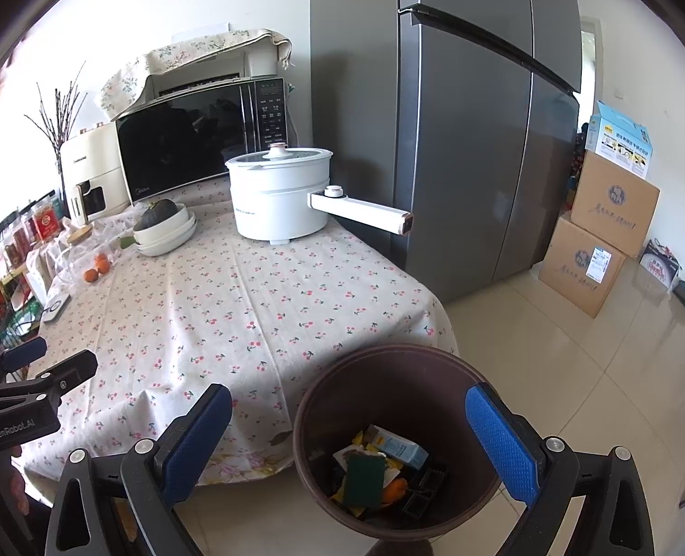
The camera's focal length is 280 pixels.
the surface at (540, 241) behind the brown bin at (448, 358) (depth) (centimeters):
62
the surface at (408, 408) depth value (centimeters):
43
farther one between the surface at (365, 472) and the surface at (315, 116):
surface at (315, 116)
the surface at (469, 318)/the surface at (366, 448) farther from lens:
surface at (469, 318)
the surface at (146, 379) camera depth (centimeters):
30
